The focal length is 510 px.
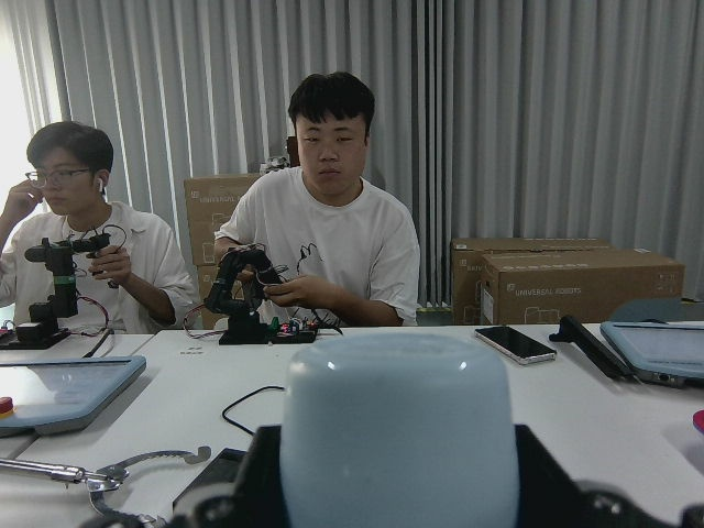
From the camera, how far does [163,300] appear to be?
4.586 feet

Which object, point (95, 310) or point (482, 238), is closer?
point (95, 310)

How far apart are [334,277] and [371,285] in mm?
108

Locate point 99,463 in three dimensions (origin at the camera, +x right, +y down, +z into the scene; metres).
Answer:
(-0.330, 0.259, 0.662)

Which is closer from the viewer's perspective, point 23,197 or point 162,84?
point 23,197

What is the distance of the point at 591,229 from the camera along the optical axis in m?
3.210

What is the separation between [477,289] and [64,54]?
9.255 feet

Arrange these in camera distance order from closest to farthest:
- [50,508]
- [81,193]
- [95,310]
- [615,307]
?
[50,508] → [95,310] → [81,193] → [615,307]

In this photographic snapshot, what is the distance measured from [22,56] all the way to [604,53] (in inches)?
134.42

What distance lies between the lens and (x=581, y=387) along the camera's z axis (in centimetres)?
81.9

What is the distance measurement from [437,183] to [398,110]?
0.496 meters

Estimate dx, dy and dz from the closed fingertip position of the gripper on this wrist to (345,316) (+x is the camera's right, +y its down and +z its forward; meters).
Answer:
(-0.034, 0.081, 1.195)

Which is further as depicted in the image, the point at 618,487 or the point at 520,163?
the point at 520,163

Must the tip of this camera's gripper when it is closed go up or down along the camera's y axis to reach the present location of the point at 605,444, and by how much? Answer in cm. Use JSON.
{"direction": "down", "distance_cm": 18.0}

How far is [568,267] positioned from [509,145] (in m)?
0.970

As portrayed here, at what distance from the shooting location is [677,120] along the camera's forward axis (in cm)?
301.0

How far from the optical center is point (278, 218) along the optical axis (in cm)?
136.6

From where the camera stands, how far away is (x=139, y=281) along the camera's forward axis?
4.411ft

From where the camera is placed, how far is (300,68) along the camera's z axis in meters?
3.025

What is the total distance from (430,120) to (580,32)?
96.8cm

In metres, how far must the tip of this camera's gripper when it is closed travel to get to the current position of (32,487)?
0.648

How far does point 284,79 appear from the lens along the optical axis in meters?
3.042

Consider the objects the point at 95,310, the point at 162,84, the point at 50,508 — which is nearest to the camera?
the point at 50,508

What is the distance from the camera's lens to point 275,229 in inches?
54.02

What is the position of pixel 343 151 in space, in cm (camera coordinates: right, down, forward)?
(-2.4, -25.4, 115.4)

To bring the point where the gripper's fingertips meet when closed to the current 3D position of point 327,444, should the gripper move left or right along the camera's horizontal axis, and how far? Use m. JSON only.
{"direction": "left", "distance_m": 0.018}

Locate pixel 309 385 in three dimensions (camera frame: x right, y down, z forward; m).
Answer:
(-0.010, 0.028, 0.119)
